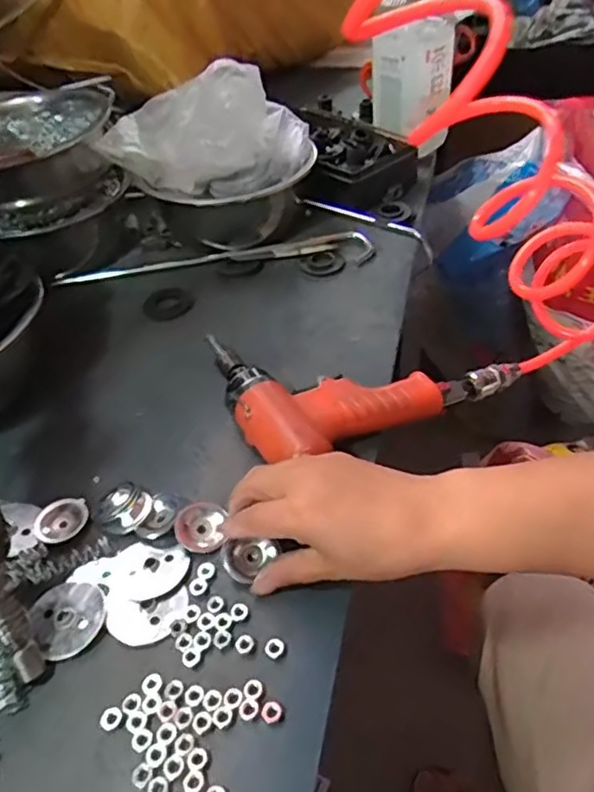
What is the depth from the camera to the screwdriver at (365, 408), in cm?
48.8
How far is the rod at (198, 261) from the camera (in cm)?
63.6
